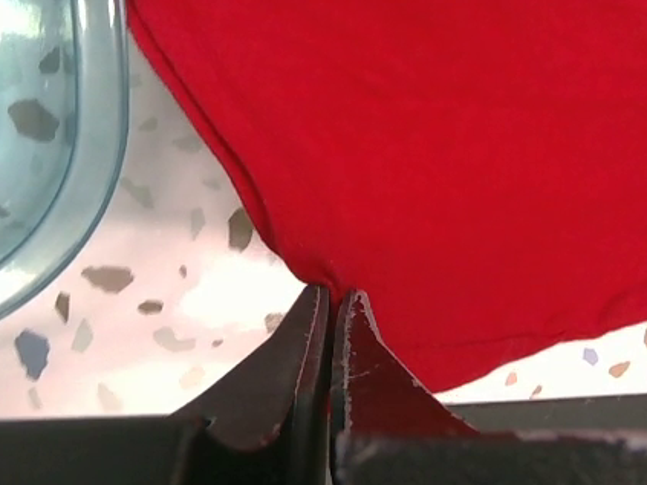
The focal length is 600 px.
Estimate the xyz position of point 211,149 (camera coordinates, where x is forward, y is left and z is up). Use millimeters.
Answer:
(274, 50, 43)

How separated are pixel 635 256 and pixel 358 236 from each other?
18.5 centimetres

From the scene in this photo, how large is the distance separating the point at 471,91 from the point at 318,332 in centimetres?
23.4

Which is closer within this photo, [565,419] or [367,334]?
[367,334]

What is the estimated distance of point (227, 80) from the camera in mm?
274

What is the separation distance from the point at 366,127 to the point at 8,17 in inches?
6.38

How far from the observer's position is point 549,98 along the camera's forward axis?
32.4 centimetres

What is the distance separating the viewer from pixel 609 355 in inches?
14.26

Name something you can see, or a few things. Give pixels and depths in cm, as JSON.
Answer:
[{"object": "cloth", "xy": [511, 61], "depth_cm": 31.4}]

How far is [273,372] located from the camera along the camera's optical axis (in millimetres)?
94

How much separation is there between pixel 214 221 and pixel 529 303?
183mm

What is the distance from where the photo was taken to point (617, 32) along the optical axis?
332mm

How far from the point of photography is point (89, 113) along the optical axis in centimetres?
19.0

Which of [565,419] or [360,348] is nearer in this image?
[360,348]

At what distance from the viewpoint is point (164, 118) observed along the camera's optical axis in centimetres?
26.9

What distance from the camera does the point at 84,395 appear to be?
27.6cm

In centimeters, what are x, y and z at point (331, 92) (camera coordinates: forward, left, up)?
(28.9, -0.4, 7.3)
